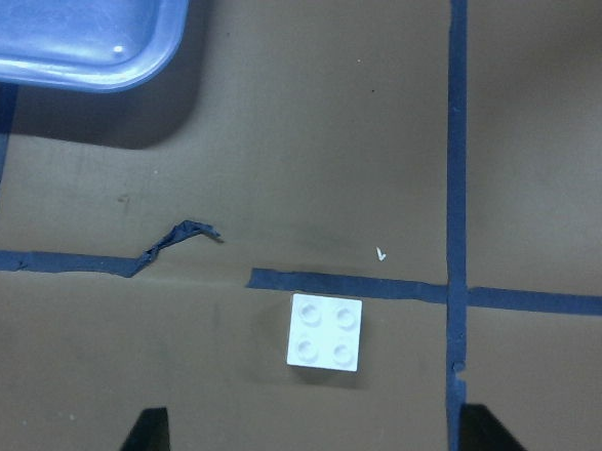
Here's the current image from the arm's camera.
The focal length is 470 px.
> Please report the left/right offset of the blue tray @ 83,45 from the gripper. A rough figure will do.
Left by 12 centimetres.
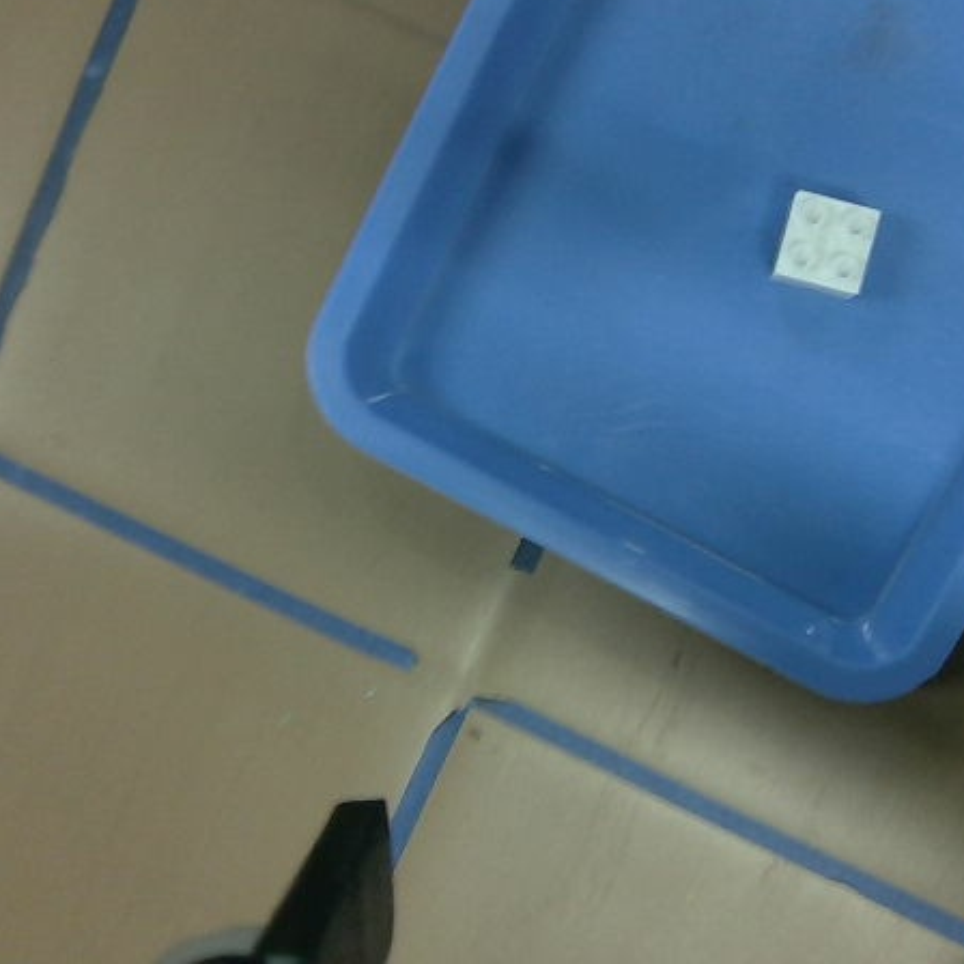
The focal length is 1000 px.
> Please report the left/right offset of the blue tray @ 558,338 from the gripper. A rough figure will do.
Left by 4 centimetres.
